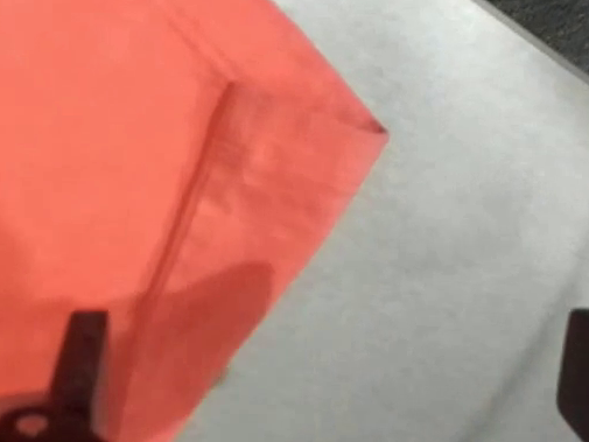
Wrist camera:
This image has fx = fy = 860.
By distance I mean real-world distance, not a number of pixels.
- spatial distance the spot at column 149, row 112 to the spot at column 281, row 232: 0.053 m
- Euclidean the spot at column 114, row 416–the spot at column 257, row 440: 0.048 m
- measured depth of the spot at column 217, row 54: 0.234 m
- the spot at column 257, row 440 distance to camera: 0.273 m
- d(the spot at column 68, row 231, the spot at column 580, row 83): 0.159 m
